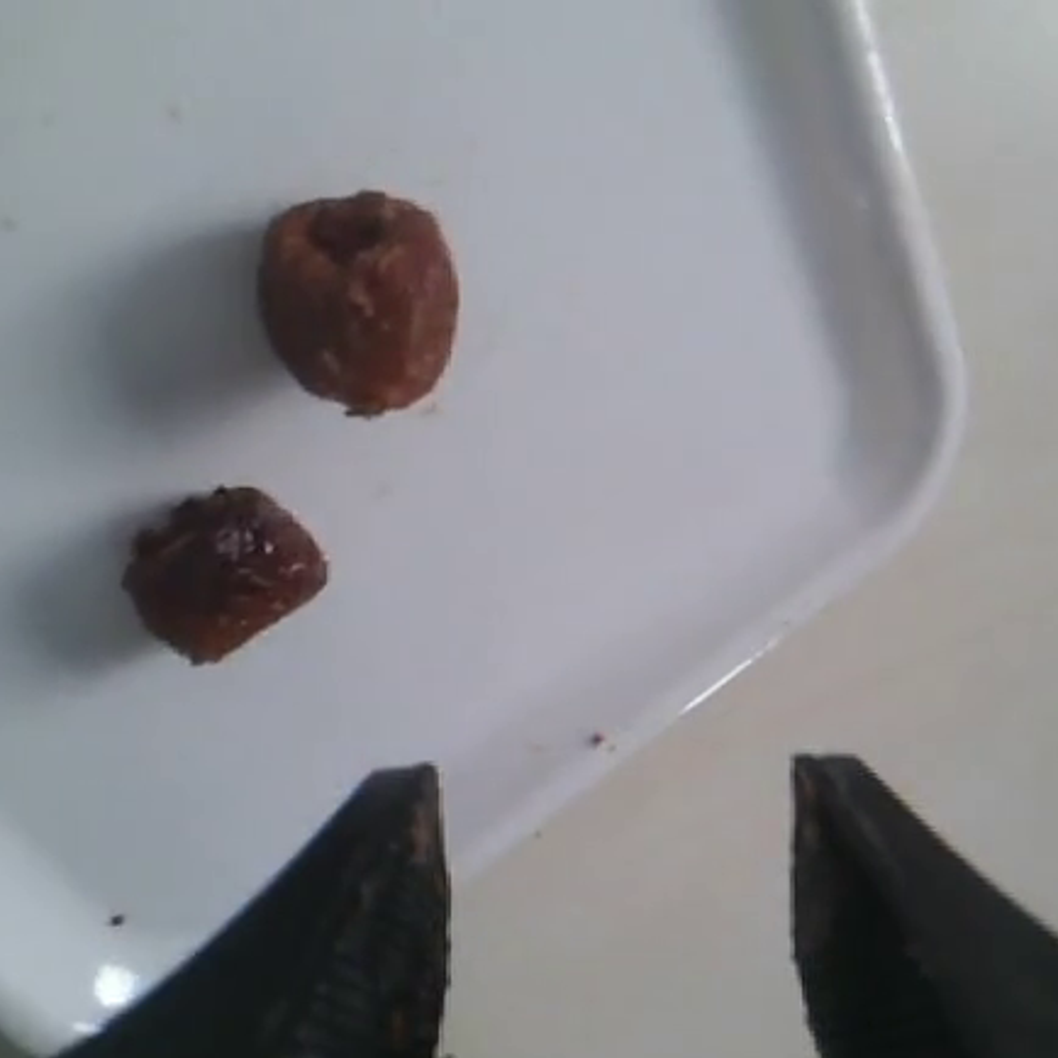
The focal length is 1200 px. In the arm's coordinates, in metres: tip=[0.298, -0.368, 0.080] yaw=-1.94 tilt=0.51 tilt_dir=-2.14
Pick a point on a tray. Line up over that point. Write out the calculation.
Tray: pixel (910, 293)
Where the gripper would land: (348, 521)
Offset right in the picture ~ 0.105 m
Offset up in the picture ~ 0.025 m
Picture right, in the arm's axes = (cos(yaw), sin(yaw)) = (cos(-1.94), sin(-1.94)) = (-0.361, -0.933)
Picture up, in the arm's axes = (-sin(yaw), cos(yaw)) = (0.933, -0.361)
Move = offset right * picture right + offset up * picture up = 0.105 * (-0.361, -0.933) + 0.025 * (0.933, -0.361) = (-0.015, -0.107) m
New position = tip + move = (0.298, -0.368) + (-0.015, -0.107) = (0.283, -0.475) m
Distance to move = sqrt((-0.015)**2 + (-0.107)**2) = 0.108 m
Lined up before the move (within 0.02 m)? 0.108 >= 0.02, so no
